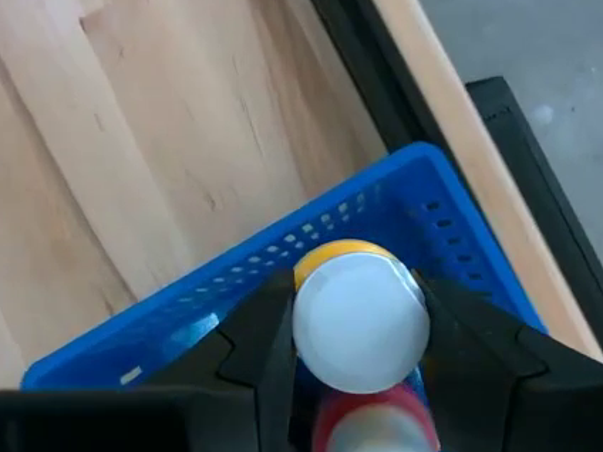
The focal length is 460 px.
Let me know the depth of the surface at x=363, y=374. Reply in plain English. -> The surface at x=363, y=374 sits about 9.0 centimeters away.
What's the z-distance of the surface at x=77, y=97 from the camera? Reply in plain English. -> Close to 20.9 centimeters.
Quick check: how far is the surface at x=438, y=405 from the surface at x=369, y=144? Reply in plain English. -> I get 13.0 centimeters.
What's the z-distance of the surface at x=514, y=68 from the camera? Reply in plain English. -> Its depth is about 103.3 centimeters.
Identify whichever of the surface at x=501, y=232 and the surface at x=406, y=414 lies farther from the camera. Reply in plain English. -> The surface at x=501, y=232 sits farther back.
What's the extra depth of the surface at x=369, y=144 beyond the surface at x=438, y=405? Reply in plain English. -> Looks like 10.8 centimeters.
